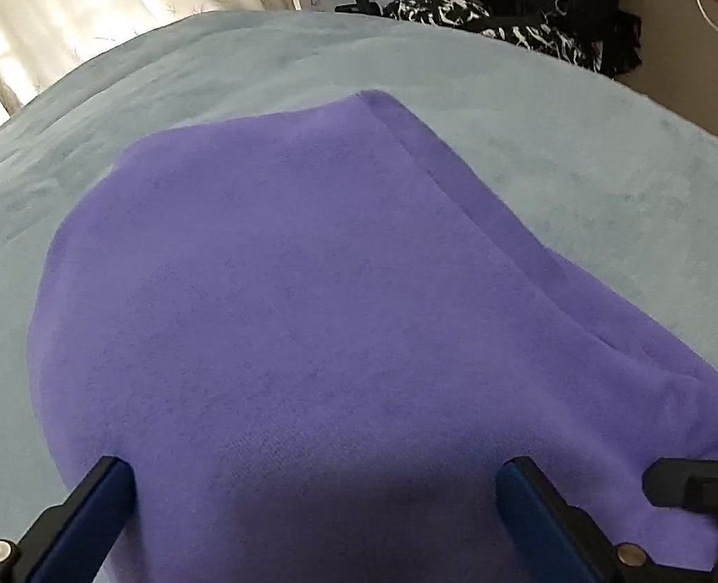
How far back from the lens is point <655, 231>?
8.8 inches

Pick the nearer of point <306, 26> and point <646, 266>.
point <646, 266>

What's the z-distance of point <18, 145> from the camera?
22.1 inches

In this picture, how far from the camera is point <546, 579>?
2.8 inches

